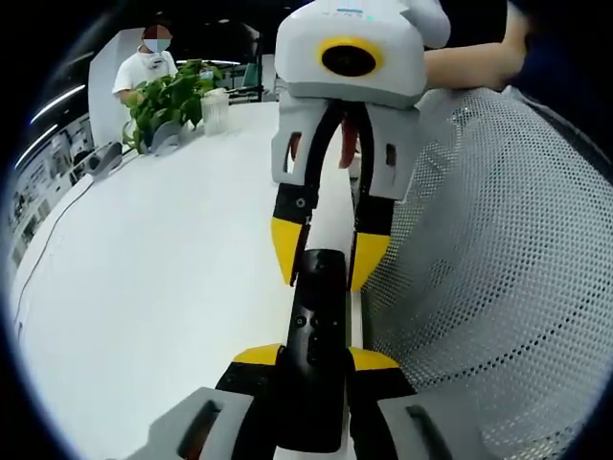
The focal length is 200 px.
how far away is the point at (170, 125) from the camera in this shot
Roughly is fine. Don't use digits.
thirty-five centimetres
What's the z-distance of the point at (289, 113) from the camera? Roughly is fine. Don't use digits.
ten centimetres
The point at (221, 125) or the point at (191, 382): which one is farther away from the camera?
the point at (221, 125)
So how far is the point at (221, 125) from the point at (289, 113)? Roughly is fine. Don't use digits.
fifty-one centimetres
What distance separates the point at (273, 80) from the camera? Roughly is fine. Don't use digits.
four hundred forty-six centimetres
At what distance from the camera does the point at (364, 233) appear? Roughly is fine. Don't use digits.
twelve centimetres
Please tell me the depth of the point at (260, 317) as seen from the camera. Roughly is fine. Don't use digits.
fourteen centimetres
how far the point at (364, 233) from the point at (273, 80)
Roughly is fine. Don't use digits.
six hundred eighty-seven centimetres
